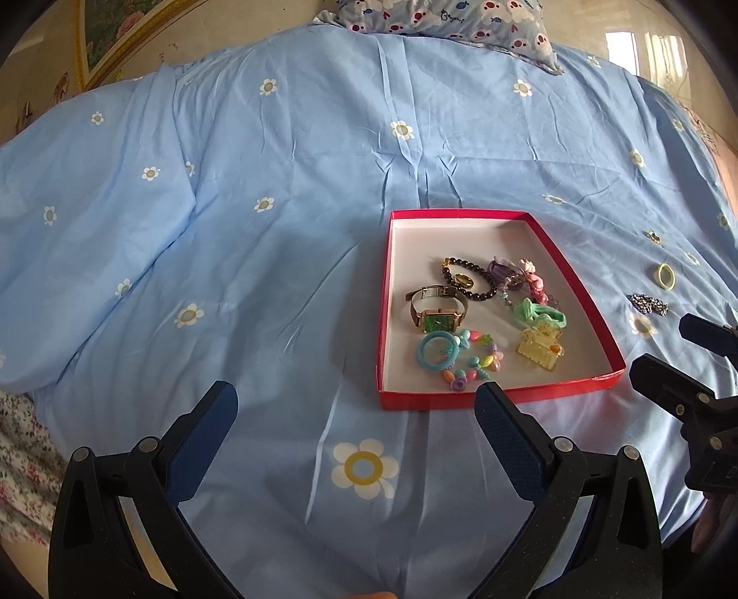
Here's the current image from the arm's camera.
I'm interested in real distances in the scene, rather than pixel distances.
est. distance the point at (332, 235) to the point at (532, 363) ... 13.0 inches.
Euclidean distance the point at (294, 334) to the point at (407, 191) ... 14.3 inches.
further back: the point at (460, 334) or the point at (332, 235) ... The point at (332, 235).
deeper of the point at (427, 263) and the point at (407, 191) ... The point at (407, 191).
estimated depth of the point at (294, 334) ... 10.8 inches.
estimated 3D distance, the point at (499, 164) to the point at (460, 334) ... 17.0 inches.
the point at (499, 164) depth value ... 18.6 inches.
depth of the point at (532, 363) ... 8.1 inches.
